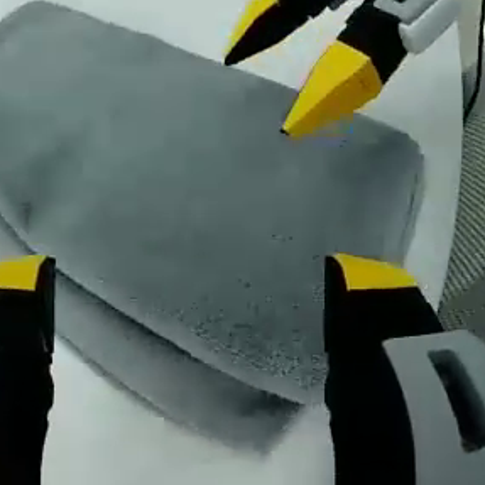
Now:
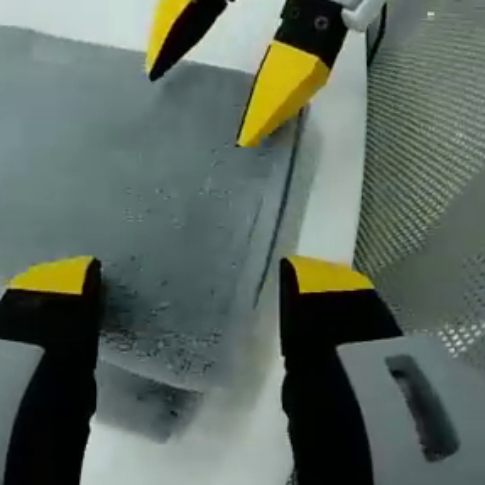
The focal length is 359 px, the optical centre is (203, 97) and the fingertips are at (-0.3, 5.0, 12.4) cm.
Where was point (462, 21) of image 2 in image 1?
out of view
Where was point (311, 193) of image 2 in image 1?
[416, 226]
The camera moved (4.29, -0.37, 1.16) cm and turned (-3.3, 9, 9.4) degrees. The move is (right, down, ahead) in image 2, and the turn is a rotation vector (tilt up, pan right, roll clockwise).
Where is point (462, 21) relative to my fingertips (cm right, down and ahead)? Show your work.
In image 1: out of view, so can't triangulate
Depth: about 17.6 cm
Right of the camera: about 16.1 cm
Down from the camera: about -4.8 cm
From the fingertips = (right, down, depth) - fingertips = (16.1, -4.8, 17.6) - (-0.3, 5.0, 12.4) = (16.4, -9.8, 5.2) cm
Is that point where the fingertips would close? no
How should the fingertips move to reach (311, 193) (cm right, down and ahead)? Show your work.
In image 1: (416, 226)
Lens distortion: too large to triangulate
Depth: about 17.2 cm
Right of the camera: about 5.5 cm
Down from the camera: about 4.9 cm
From the fingertips = (right, down, depth) - fingertips = (5.5, 4.9, 17.2) - (-0.3, 5.0, 12.4) = (5.8, -0.1, 4.8) cm
Is that point where the fingertips would close? no
